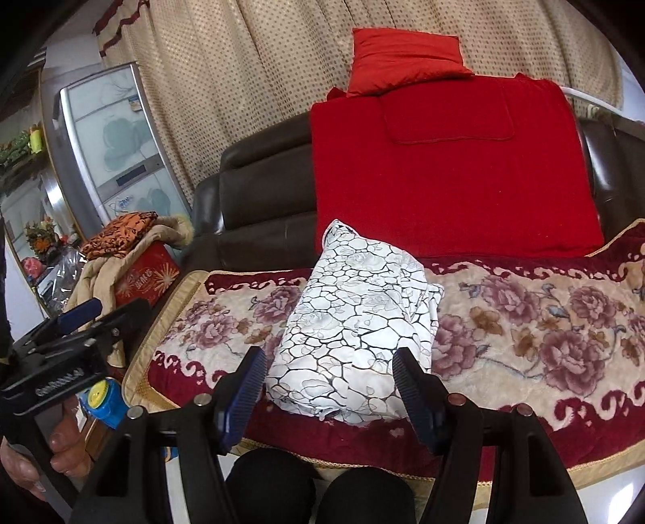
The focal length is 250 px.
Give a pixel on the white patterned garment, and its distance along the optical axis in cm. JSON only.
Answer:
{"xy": [355, 323], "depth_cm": 34.5}

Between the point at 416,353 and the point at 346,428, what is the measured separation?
0.461ft

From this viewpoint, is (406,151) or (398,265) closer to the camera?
(398,265)

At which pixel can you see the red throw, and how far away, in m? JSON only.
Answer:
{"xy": [444, 173], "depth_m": 0.533}

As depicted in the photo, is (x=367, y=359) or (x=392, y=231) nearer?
(x=367, y=359)

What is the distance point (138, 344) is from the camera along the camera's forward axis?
0.598 m

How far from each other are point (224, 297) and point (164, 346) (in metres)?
0.240

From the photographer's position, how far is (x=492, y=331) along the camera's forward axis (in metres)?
0.314

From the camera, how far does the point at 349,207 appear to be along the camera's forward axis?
2.093ft

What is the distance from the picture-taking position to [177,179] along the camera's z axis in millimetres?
1070

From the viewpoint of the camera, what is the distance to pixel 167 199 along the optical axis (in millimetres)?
1038

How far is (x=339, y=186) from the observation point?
64.3 centimetres

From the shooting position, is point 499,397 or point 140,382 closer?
point 499,397

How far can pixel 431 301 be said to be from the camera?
0.389 m

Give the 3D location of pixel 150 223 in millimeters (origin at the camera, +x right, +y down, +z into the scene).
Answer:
(-600, -205, 675)

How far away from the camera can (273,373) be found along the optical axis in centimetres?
30.8

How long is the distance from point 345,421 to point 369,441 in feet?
0.149

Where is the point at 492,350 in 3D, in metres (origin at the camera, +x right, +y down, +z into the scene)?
(0.240, 0.096, 0.292)

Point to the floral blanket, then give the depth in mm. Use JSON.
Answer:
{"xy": [524, 323], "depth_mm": 313}

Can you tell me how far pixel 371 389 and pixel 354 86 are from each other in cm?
80.8
